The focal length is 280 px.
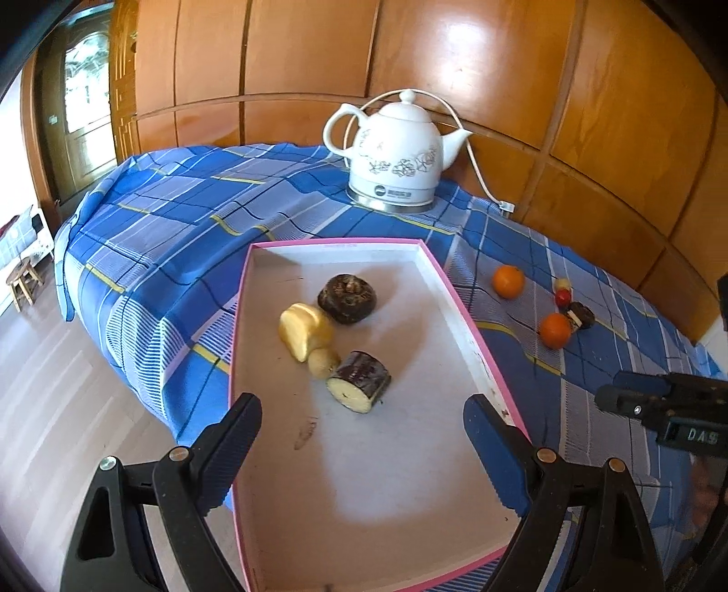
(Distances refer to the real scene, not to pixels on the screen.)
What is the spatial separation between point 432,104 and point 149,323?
0.578m

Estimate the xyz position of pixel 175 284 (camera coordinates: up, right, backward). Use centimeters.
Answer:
(3.5, -19.7, -24.9)

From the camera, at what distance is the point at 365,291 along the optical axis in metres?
0.234

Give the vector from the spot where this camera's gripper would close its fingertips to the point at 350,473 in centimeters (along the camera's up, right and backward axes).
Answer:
(-6.3, -0.7, -2.5)

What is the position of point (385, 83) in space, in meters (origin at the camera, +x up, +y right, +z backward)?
(0.478, 0.048, -0.422)

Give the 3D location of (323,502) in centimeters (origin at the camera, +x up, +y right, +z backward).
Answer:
(-11.1, -2.3, -14.1)

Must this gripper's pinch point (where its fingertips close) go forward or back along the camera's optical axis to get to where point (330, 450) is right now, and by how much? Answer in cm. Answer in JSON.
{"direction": "forward", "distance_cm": 3.4}

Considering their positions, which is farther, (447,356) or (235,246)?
(235,246)

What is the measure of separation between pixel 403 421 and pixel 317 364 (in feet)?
0.234

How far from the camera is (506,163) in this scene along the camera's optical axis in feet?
1.432

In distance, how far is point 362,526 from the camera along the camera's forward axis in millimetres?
133

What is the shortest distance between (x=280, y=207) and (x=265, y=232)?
3.37 inches

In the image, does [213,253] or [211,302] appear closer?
[211,302]

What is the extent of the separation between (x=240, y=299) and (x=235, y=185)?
34.2 centimetres

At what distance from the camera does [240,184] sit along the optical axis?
0.432m

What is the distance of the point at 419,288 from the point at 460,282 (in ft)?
0.171

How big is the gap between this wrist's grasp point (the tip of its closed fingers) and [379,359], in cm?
8.9

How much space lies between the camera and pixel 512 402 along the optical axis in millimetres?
173

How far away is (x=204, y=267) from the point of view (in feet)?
0.779

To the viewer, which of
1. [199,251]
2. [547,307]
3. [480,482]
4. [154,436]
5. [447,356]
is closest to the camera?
[480,482]

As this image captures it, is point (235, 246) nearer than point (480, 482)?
No

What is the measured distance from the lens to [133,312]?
0.682 ft

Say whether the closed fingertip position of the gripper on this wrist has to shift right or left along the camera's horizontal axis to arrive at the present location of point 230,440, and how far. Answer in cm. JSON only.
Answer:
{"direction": "left", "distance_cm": 4.3}

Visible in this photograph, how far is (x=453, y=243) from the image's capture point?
0.340 m

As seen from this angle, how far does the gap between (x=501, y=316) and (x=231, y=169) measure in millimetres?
583

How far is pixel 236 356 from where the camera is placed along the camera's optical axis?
178 millimetres

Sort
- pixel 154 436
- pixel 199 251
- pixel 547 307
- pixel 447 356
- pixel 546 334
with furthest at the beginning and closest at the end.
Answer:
pixel 154 436 → pixel 547 307 → pixel 199 251 → pixel 546 334 → pixel 447 356
